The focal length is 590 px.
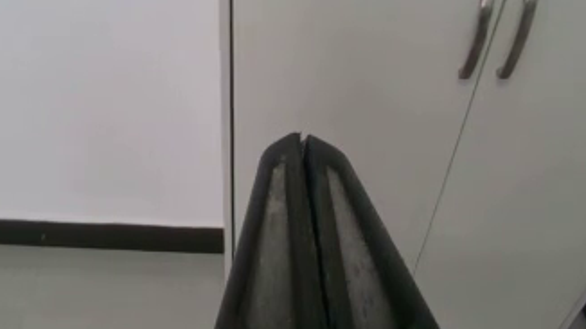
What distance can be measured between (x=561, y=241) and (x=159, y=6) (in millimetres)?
541

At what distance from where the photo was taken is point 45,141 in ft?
2.804

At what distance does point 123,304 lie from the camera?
36.61 inches

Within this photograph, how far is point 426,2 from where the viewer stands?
466 mm

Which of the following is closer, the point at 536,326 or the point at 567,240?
the point at 567,240

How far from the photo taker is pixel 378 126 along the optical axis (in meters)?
0.546

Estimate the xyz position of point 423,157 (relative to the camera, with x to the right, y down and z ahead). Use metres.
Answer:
(0.123, -0.007, 0.576)

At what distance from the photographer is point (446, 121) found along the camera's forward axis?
1.799 feet

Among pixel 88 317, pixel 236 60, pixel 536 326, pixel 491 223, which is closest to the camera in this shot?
pixel 236 60

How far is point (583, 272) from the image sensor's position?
0.697m

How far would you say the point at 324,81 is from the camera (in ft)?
1.667

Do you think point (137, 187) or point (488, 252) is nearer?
point (488, 252)

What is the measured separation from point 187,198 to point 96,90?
236 millimetres

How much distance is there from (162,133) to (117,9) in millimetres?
199

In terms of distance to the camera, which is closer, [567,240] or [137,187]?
[567,240]

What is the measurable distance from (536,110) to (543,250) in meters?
0.205

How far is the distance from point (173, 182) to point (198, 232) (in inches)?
4.63

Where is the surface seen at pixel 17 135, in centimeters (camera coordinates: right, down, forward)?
(-41.0, -4.3, 84.7)

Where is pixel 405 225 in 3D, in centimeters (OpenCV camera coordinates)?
(11.9, 6.6, 64.4)

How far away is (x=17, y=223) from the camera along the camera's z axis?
0.962m

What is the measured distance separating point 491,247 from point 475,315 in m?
0.139

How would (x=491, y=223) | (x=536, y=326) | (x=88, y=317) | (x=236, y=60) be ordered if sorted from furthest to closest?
(x=88, y=317) → (x=536, y=326) → (x=491, y=223) → (x=236, y=60)

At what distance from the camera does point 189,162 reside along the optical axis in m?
0.891
